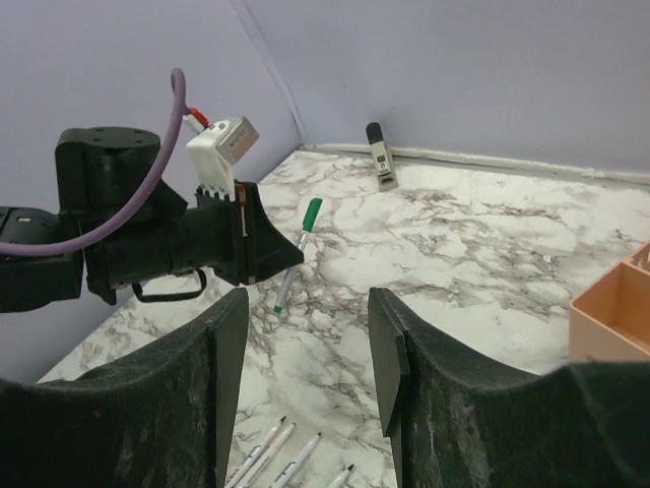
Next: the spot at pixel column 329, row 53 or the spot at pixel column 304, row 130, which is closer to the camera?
the spot at pixel column 329, row 53
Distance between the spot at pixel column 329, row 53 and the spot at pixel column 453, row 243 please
418 mm
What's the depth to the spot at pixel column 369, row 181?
713 mm
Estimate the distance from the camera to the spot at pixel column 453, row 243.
532 mm
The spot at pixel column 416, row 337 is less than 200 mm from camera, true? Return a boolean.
true
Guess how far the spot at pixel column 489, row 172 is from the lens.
612 mm
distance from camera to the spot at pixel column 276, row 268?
427 mm
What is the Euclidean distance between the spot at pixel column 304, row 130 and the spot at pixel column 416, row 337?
882 mm
